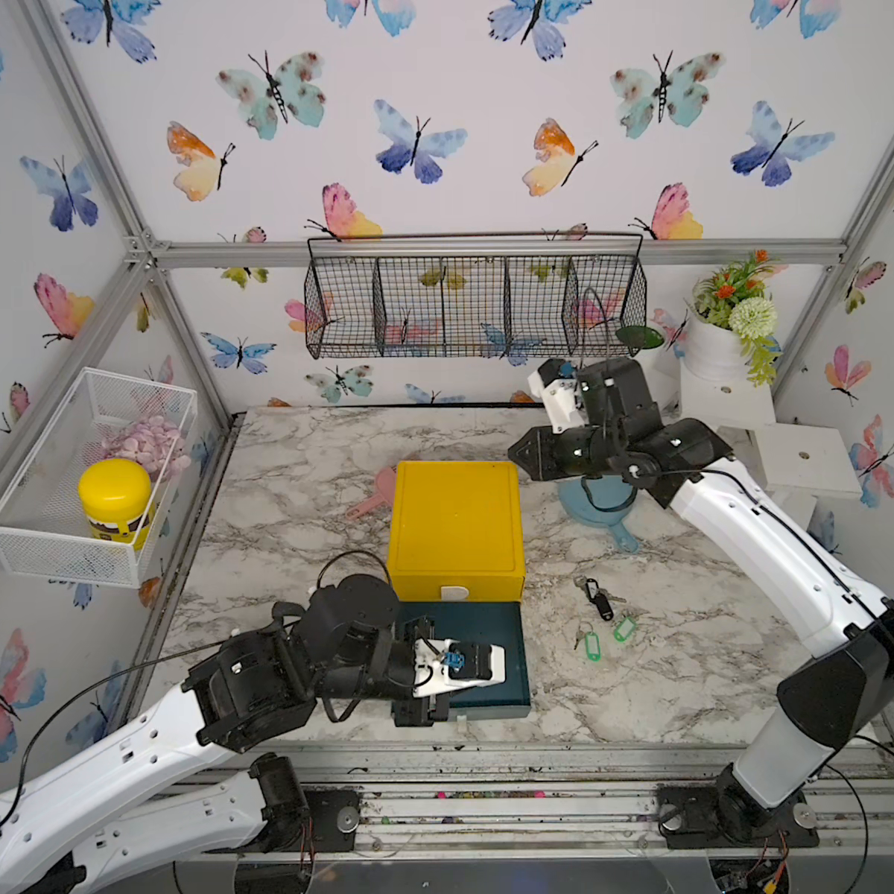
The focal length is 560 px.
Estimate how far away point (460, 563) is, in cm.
75.4
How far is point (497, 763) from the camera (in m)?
0.823
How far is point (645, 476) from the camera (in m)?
0.540
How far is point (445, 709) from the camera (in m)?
0.532
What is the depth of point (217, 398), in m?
1.200
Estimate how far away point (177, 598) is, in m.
0.983
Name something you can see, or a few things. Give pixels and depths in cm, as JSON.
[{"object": "key with black tag", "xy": [603, 600], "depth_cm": 95.9}, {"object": "white pot with flowers", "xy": [731, 334], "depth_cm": 86.7}, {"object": "aluminium base rail", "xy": [420, 801], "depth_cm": 78.3}, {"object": "pink flower bunch", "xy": [155, 442], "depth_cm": 70.4}, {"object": "yellow lidded jar", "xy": [116, 495], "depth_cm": 64.2}]
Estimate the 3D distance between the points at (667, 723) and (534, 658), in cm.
21.5
